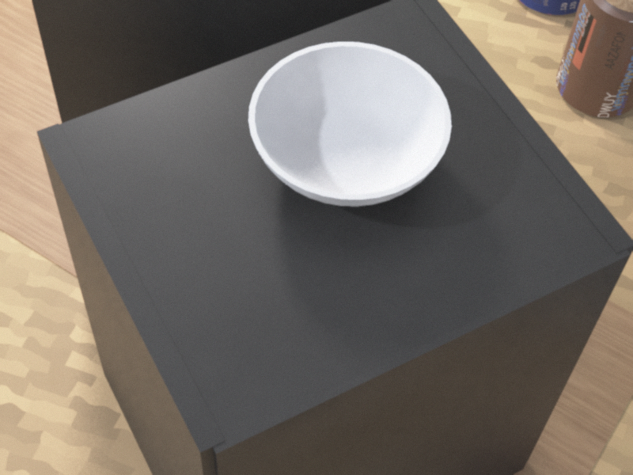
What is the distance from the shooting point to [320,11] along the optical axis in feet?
2.185

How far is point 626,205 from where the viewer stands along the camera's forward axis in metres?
0.922

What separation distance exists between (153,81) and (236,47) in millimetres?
64

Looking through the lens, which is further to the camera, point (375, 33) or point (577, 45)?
point (577, 45)

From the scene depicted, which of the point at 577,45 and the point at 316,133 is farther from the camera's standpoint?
the point at 577,45

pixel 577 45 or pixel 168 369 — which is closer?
pixel 168 369

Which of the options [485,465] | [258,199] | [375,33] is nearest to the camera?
[258,199]

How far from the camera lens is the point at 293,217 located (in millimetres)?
560

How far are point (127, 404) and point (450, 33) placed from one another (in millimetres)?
319

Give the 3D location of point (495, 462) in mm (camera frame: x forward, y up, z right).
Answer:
(739, -149, 118)

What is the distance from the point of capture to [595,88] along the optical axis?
93.9 centimetres

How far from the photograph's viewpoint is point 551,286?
1.782 ft

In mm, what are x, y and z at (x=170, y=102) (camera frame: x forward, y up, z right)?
(598, 72, -78)

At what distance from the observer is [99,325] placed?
2.290 feet

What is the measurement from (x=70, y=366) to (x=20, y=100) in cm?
26.3

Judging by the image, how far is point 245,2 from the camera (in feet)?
2.166

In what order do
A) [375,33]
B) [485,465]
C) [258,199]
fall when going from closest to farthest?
[258,199], [375,33], [485,465]

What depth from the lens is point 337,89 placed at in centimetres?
59.4

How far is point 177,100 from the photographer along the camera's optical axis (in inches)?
23.60

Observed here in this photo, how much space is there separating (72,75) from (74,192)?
0.572 ft

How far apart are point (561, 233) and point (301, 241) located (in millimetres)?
130

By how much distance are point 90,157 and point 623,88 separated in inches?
20.59

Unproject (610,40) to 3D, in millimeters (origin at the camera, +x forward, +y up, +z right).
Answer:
(892, 157, 234)
